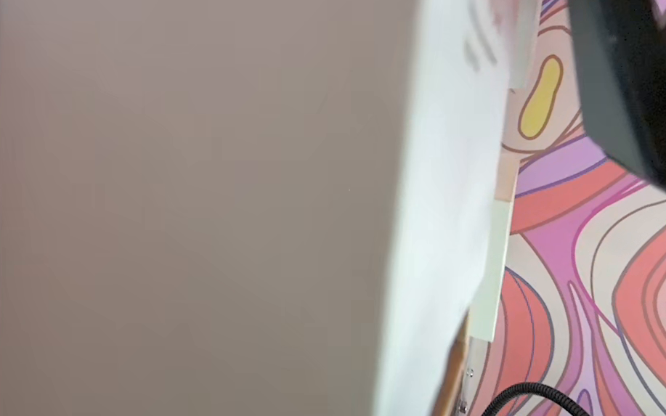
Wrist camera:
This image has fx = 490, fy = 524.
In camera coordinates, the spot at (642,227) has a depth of fifty-six centimetres.
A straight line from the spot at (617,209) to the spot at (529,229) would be ten centimetres long.
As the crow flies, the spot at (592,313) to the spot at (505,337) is eleven centimetres.
